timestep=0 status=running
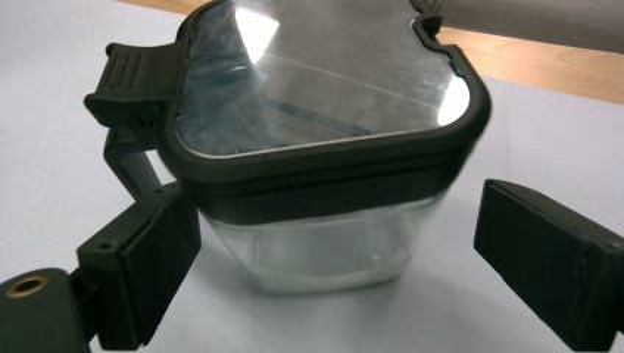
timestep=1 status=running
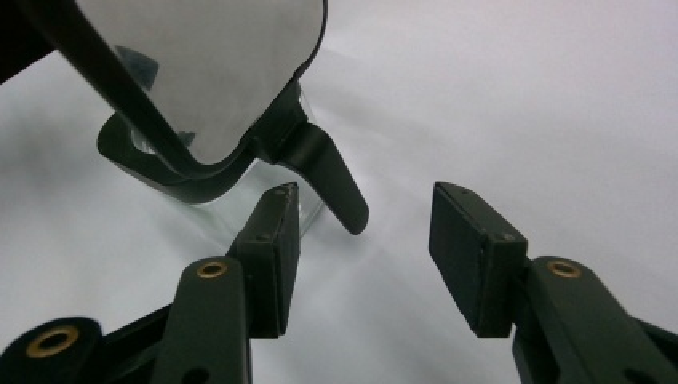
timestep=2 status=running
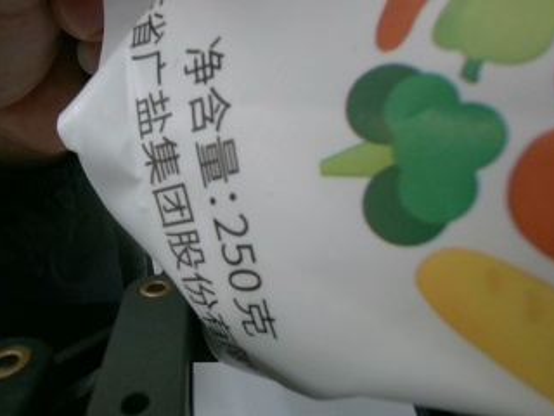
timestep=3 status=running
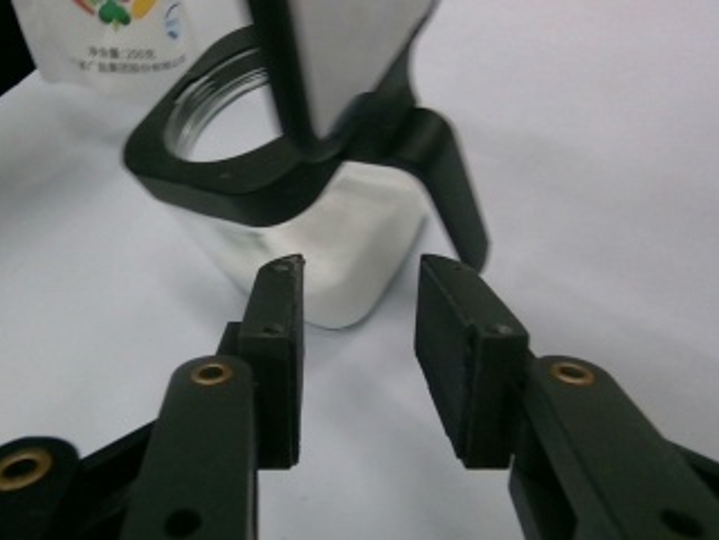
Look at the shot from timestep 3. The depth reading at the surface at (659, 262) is 17.0 cm.
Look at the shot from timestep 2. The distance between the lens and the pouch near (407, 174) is 5.0 cm.
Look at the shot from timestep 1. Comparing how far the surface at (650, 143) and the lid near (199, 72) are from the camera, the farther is the surface at (650, 143).
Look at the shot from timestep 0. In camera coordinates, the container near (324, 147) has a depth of 6.6 cm.
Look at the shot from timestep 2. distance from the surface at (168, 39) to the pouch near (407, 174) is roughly 4.5 cm
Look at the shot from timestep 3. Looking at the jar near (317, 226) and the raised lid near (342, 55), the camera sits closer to the raised lid.
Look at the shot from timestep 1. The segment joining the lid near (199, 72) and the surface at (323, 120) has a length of 16.1 cm.
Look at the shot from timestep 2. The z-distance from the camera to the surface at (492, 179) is 4.6 cm.
